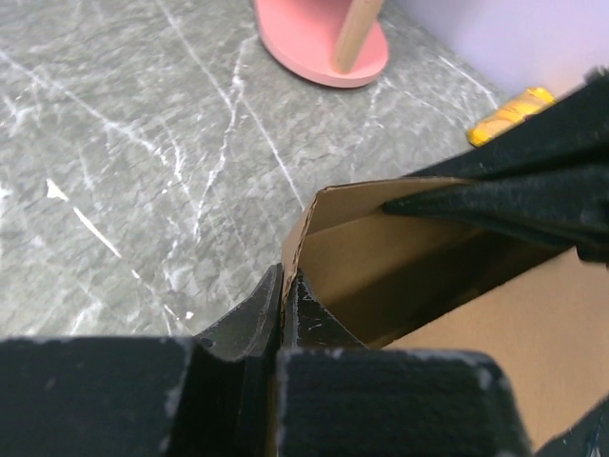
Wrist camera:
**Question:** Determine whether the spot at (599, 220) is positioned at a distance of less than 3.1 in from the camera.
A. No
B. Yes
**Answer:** A. No

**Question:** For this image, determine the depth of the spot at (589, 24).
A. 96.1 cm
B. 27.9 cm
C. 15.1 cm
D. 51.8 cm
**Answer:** D. 51.8 cm

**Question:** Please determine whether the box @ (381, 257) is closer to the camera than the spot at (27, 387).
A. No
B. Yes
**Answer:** A. No

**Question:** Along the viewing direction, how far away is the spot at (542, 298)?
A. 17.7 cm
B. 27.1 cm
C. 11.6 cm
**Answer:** A. 17.7 cm

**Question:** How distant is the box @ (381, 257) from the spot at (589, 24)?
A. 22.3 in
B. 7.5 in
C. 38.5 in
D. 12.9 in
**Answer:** A. 22.3 in

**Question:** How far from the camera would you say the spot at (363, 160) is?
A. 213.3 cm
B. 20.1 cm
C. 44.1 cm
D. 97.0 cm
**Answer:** C. 44.1 cm

